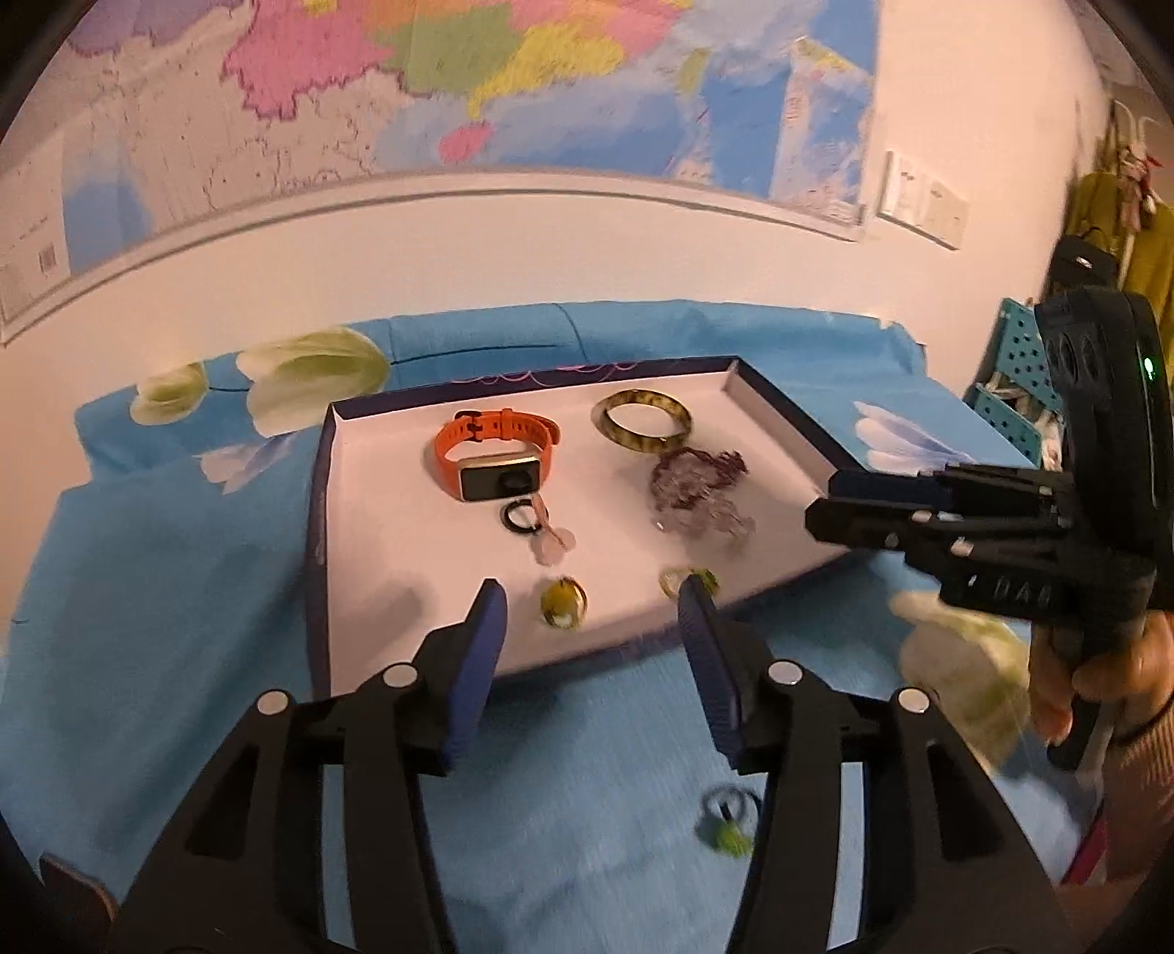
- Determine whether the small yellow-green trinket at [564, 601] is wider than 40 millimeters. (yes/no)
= No
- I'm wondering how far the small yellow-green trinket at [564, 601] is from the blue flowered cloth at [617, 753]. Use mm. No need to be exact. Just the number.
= 66
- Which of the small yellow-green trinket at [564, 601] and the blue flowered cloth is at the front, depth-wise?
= blue flowered cloth
